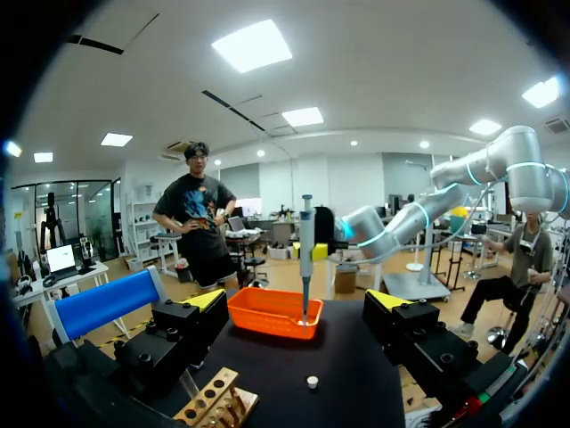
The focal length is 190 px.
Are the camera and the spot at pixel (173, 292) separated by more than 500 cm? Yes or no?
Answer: No
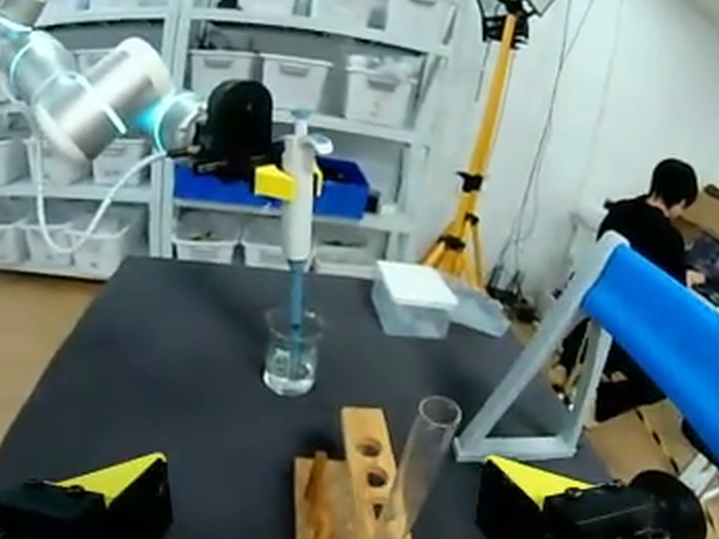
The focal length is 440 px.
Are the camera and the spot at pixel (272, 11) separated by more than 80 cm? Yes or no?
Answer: Yes
